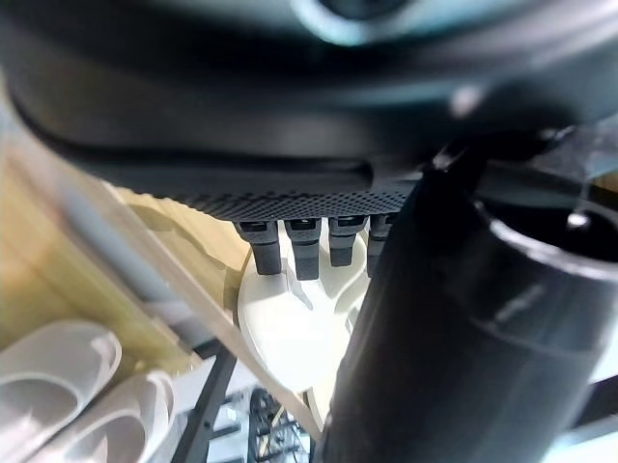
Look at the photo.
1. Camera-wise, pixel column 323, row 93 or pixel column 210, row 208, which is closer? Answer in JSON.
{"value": "pixel column 323, row 93"}
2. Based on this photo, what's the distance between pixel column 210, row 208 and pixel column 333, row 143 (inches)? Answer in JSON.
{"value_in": 1.7}
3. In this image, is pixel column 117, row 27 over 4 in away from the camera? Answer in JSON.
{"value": false}
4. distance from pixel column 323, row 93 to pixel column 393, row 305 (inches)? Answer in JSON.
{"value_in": 1.8}
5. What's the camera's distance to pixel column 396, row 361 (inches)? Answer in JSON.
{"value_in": 2.6}
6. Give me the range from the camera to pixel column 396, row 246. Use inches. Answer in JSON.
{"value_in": 2.5}
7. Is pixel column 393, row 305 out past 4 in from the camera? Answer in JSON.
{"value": false}
